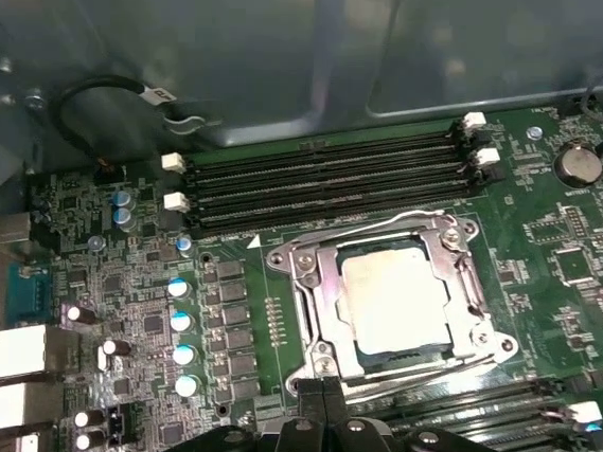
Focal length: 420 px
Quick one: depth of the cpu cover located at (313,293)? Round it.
0.18 metres
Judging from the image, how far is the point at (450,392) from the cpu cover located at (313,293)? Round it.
0.07 metres
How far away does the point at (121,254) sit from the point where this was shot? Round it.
0.19 metres
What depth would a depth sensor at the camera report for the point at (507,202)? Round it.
0.21 metres
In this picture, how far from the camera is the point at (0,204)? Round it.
0.18 metres
